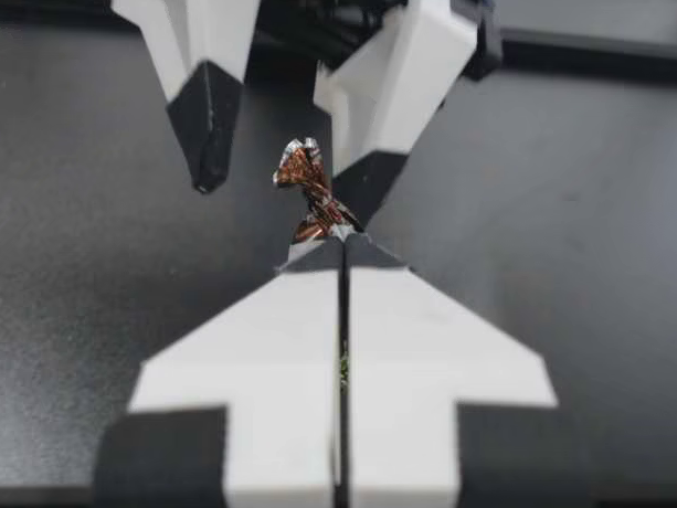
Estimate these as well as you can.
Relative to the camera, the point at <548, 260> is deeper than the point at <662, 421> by 2.5 in.
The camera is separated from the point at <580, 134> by 20.9 in.
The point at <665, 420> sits 15.2 in from the camera.
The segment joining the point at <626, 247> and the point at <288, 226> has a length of 8.7 in.
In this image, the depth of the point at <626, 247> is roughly 18.2 in.
